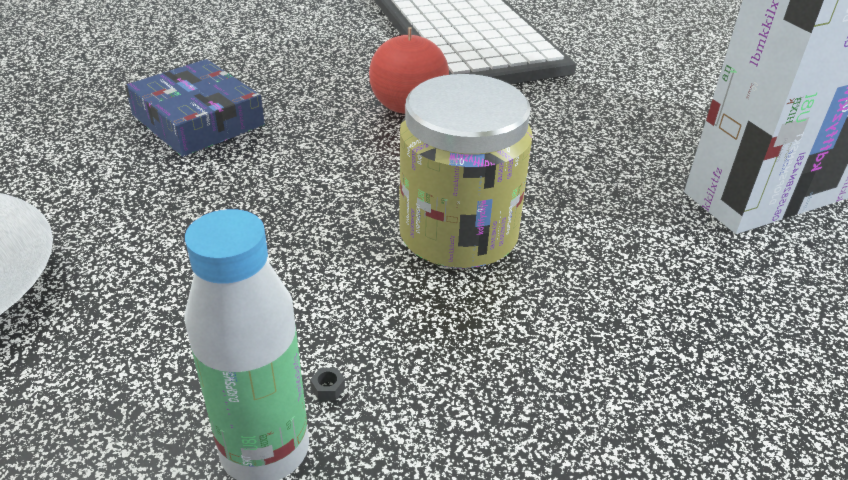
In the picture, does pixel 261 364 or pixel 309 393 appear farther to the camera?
pixel 309 393

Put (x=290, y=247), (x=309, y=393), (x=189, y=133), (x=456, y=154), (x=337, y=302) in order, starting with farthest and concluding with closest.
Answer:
(x=189, y=133)
(x=290, y=247)
(x=337, y=302)
(x=456, y=154)
(x=309, y=393)

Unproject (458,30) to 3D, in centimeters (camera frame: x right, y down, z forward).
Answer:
(3.4, -20.7, 73.1)

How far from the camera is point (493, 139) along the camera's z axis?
418mm

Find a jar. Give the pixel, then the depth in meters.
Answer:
(463, 169), 0.425 meters

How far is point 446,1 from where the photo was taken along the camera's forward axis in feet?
2.582

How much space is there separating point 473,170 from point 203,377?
7.56 inches

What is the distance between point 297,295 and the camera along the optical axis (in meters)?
0.457

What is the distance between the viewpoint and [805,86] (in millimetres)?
449

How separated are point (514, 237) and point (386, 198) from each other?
107 mm

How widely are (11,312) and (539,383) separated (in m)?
0.313

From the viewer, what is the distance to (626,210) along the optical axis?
53.5cm

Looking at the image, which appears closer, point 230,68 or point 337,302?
point 337,302

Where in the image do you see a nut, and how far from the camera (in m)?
(330,390), 0.390 m

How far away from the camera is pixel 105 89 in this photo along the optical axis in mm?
653

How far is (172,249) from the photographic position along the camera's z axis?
1.601 feet

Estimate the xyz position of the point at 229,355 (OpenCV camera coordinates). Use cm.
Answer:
(-7.8, 4.7, 29.7)

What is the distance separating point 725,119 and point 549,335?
0.198 meters

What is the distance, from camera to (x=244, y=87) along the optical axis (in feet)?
1.977
